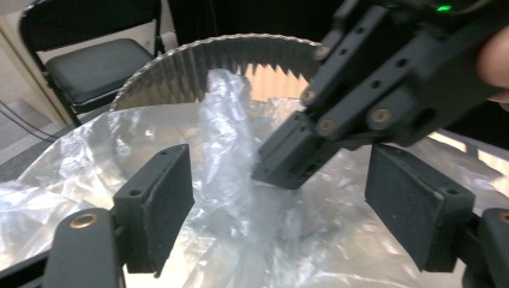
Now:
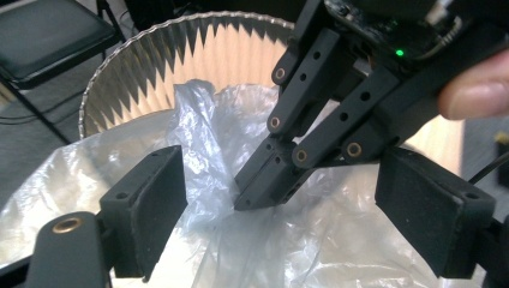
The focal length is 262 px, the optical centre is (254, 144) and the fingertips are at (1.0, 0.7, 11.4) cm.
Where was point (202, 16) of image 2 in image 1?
[242, 36]
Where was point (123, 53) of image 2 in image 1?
[164, 61]
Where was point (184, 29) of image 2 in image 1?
[224, 50]
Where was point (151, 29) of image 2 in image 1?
[194, 43]
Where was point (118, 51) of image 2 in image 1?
[160, 58]
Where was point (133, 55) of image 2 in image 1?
[174, 67]
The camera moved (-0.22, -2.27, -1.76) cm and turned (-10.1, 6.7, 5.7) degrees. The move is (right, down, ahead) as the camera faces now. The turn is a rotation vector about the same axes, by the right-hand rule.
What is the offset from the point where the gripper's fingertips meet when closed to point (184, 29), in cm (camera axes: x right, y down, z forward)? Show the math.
Match in image 1: (224, 50)
Lens distortion: small
Without the rotation = (224, 50) rotated by (10.1, -6.7, -5.7) degrees = (176, -4)
Disparity in y = -4 − 29 = -33 px
Pixels from centre = -4 − 144 = -148 px
Depth = (focal length × move down − pixels from centre × move ahead) ÷ disparity = (262 × (-2.27) − (-148) × (-1.76)) ÷ (-33) = (-594.74 − 260.48) ÷ (-33) = -855.22 ÷ (-33) = 25.9 cm
Right of the camera = (x − centre x) × depth ÷ focal length = (184 − 254) × 25.9 ÷ 262 = -6.9 cm
Down from the camera = (y − centre y) × depth ÷ focal length = (29 − 144) × 25.9 ÷ 262 = -11.4 cm
From the fingertips = (right, down, depth) − fingertips = (-6.9, -11.4, 25.9) − (1.0, 0.7, 11.4) = (-7.9, -12.1, 14.5) cm
Would the fingertips close on that exact spot? no
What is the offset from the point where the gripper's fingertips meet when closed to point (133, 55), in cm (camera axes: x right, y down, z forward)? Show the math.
Match in image 1: (174, 67)
Lens distortion: small
Without the rotation = (174, 67) rotated by (10.1, -6.7, -5.7) degrees = (121, 20)
Disparity in y = 20 − 55 = -35 px
Pixels from centre = 20 − 144 = -124 px
Depth = (focal length × move down − pixels from centre × move ahead) ÷ disparity = (262 × (-2.27) − (-124) × (-1.76)) ÷ (-35) = (-594.74 − 218.24) ÷ (-35) = -812.98 ÷ (-35) = 23.2 cm
Right of the camera = (x − centre x) × depth ÷ focal length = (133 − 254) × 23.2 ÷ 262 = -10.7 cm
Down from the camera = (y − centre y) × depth ÷ focal length = (55 − 144) × 23.2 ÷ 262 = -7.9 cm
From the fingertips = (right, down, depth) − fingertips = (-10.7, -7.9, 23.2) − (1.0, 0.7, 11.4) = (-11.7, -8.6, 11.8) cm
Would the fingertips close on that exact spot? no
